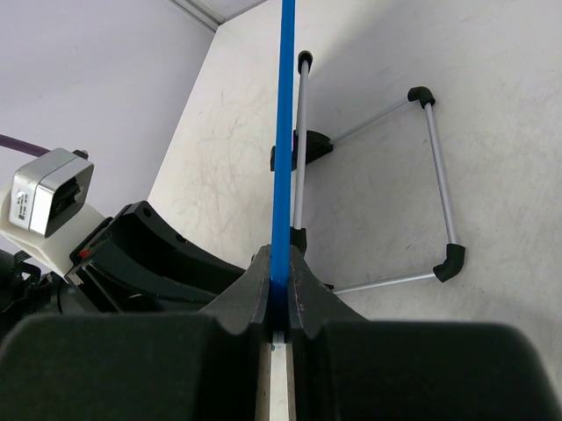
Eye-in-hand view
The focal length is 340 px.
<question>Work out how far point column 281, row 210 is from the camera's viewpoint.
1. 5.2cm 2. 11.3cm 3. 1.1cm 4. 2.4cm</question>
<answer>2. 11.3cm</answer>
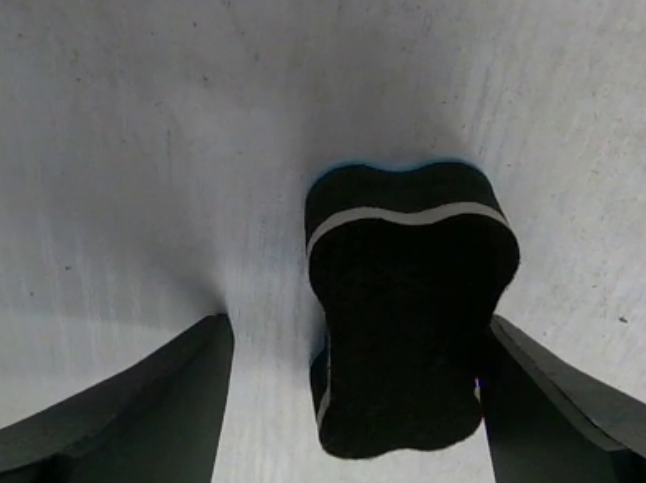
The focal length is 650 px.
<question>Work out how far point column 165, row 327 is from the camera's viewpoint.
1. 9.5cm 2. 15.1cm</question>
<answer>2. 15.1cm</answer>
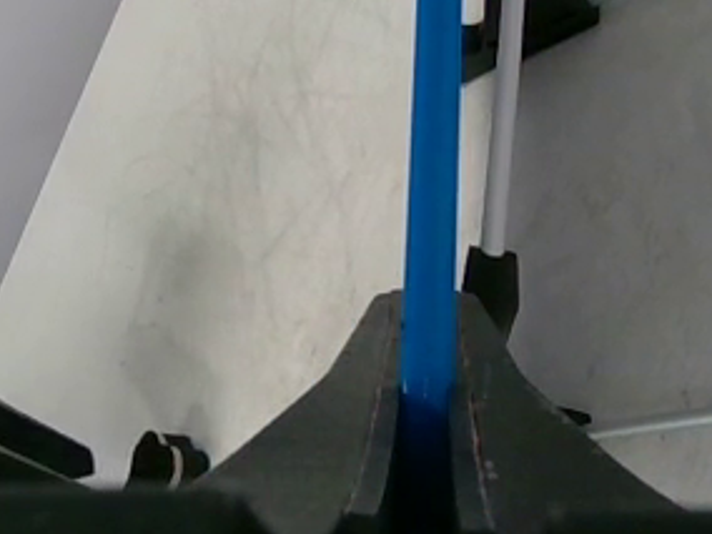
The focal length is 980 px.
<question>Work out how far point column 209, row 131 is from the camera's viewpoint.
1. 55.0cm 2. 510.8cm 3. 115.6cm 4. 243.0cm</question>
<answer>1. 55.0cm</answer>
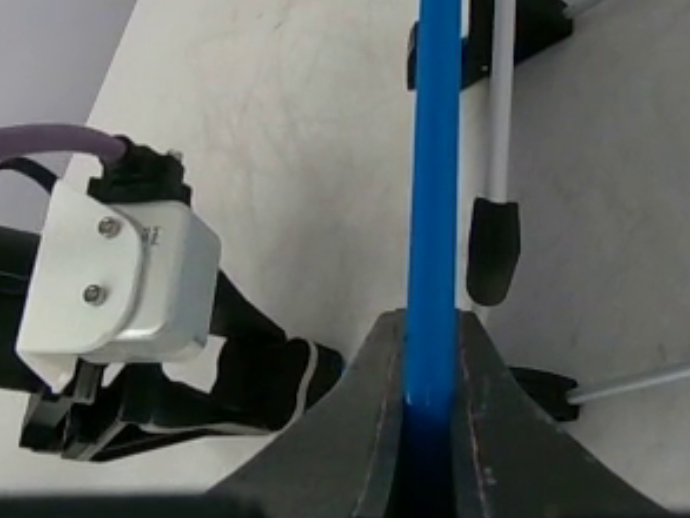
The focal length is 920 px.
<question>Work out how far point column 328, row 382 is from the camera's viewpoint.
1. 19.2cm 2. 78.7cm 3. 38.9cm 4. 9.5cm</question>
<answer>3. 38.9cm</answer>
